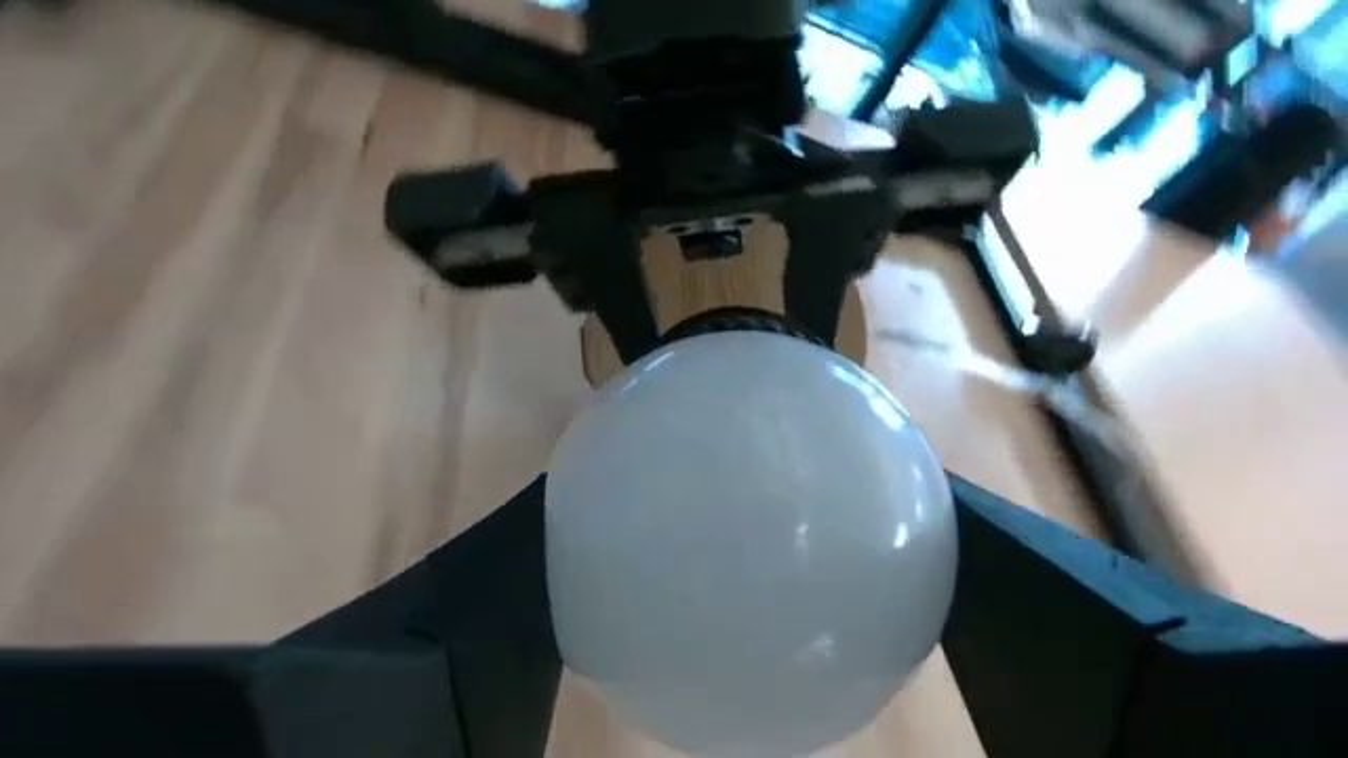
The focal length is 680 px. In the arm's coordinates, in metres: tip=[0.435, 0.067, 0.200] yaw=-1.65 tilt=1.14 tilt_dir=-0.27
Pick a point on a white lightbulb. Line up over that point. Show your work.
White lightbulb: at (750, 525)
Spot straight below the gripper: (753, 496)
Offset right in the image ≈ -0.012 m
Offset up in the image ≈ -0.018 m
Image right, in the arm's axes = (cos(yaw), sin(yaw)) = (cos(-1.65), sin(-1.65)) = (-0.079, -0.997)
Image up, in the arm's axes = (-sin(yaw), cos(yaw)) = (0.997, -0.079)
Move = offset right × image right + offset up × image up = -0.012 × (-0.079, -0.997) + (-0.018) × (0.997, -0.079) = (-0.017, 0.013) m
Target = tip + move = (0.435, 0.067) + (-0.017, 0.013) = (0.418, 0.080) m
Distance to move = √((-0.017)² + 0.013²) = 0.021 m
Lined up to begin with (within 0.02 m)? 0.021 ≥ 0.02, so no
